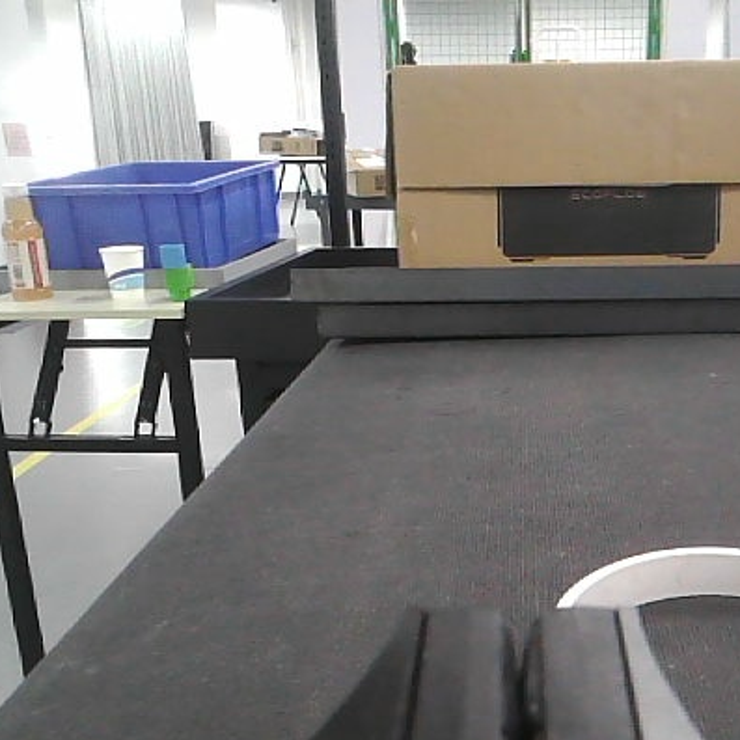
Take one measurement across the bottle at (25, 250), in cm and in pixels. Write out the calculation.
Actual span ≈ 20.1 cm
Edges: (15, 186), (33, 298)
Apparent span = sqrt((33 - 15)^2 + (298 - 186)^2) = 113 px
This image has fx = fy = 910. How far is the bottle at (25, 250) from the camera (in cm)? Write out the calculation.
Distance = focal length * actual span / apparent span = 910 * 20.1 / 113 = 161.9 cm
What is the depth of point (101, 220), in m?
1.716
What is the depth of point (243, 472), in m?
0.678
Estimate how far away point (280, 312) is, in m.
1.514
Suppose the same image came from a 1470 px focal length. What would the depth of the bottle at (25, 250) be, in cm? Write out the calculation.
Distance = focal length * actual span / apparent span = 1470 * 20.1 / 113 = 261.5 cm
